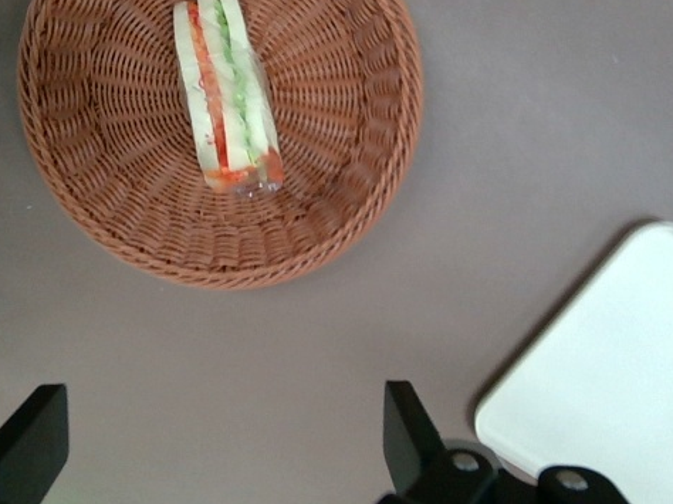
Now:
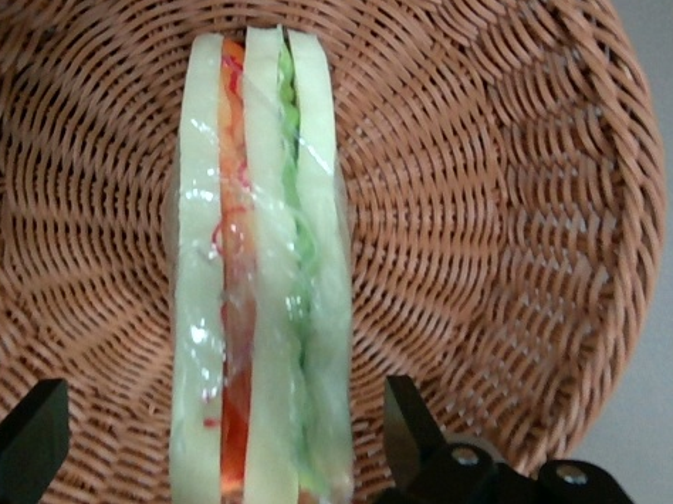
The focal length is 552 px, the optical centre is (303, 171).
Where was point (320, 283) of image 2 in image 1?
[246, 90]
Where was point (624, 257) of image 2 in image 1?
[400, 59]
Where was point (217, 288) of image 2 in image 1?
[204, 99]
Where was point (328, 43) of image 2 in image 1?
out of view
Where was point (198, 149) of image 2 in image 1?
[185, 52]
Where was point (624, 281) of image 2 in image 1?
[404, 72]
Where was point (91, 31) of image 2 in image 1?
[123, 16]
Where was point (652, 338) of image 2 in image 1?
[469, 114]
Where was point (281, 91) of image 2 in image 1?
[218, 19]
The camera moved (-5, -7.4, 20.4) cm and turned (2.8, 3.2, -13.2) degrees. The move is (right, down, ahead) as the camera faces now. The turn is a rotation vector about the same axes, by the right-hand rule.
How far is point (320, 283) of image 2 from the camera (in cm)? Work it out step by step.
Match in image 1: (246, 90)
Lens distortion: small
With the camera's turn undone = (246, 90) rotated by (-2.8, -3.2, 13.2) degrees = (232, 102)
Parallax in y = 102 - 283 = -181 px
Pixels from centre = 102 - 171 = -69 px
Depth = (focal length · move down - pixels from centre · move ahead) / parallax = (552 · (-7.4) - (-69) · 20.4) / (-181) = (-4084.8 - (-1407.6)) / (-181) = -2677.2 / (-181) = 14.8 cm
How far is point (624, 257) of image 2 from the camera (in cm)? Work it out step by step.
Match in image 1: (400, 59)
Lens distortion: small
With the camera's turn undone = (400, 59) rotated by (-2.8, -3.2, 13.2) degrees = (388, 109)
Parallax in x = 388 - 624 = -236 px
Pixels from centre = 388 - 303 = 85 px
Depth = (focal length · move right - pixels from centre · move ahead) / parallax = (552 · (-5) - 85 · 20.4) / (-236) = (-2760 - 1734) / (-236) = -4494 / (-236) = 19.0 cm
